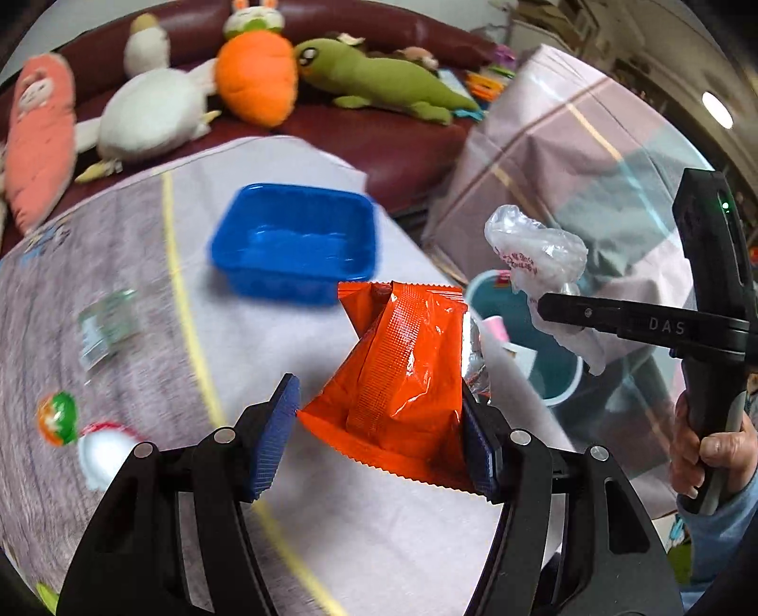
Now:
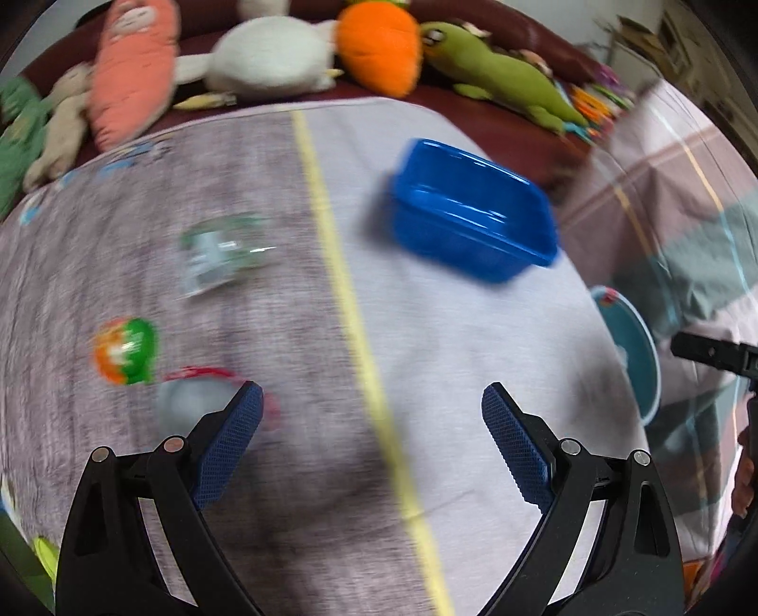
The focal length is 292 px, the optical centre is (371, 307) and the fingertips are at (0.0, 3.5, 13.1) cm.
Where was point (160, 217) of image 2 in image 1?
[65, 302]
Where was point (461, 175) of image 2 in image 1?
[292, 208]
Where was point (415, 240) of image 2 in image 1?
[243, 286]
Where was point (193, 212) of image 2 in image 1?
[86, 295]
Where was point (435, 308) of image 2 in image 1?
[268, 344]
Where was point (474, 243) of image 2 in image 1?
[284, 280]
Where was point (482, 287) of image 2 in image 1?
[313, 314]
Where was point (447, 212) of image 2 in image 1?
[274, 251]
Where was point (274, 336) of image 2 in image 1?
[148, 390]
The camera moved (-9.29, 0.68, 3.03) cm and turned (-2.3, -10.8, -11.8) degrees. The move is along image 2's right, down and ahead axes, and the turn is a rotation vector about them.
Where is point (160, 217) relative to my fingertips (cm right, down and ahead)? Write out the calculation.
Match in image 1: (65, 302)
Lens distortion: too large to triangulate
Depth by eye ≈ 22.1 cm
Right of the camera ≈ -20.7 cm
Down from the camera ≈ -8.9 cm
From the fingertips = (right, down, depth) − fingertips = (-20.7, -8.9, 22.1) − (0.0, 3.5, 13.1) = (-20.7, -12.4, 9.0) cm
Would the fingertips close on that exact spot? no
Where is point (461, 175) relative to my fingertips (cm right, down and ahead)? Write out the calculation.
Match in image 1: (292, 208)
Lens distortion: too large to triangulate
Depth by eye ≈ 25.9 cm
Right of the camera ≈ 9.0 cm
Down from the camera ≈ -13.2 cm
From the fingertips = (right, down, depth) − fingertips = (9.0, -13.2, 25.9) − (0.0, 3.5, 13.1) = (9.0, -16.7, 12.8) cm
Would the fingertips close on that exact spot? no
